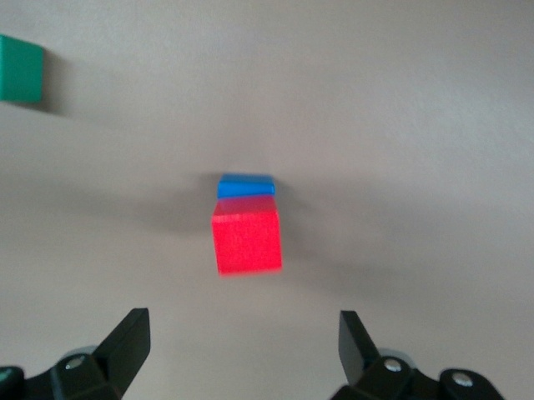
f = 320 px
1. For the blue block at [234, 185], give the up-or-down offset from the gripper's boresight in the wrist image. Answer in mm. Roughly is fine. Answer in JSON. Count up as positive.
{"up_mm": 60}
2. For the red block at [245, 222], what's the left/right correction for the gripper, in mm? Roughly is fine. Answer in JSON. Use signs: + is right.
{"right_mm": -5}
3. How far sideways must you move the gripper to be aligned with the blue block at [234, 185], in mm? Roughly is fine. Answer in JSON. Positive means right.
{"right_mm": -17}
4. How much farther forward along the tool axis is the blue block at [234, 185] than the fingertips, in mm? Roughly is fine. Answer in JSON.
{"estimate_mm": 122}
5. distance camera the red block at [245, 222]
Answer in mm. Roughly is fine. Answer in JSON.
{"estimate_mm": 229}
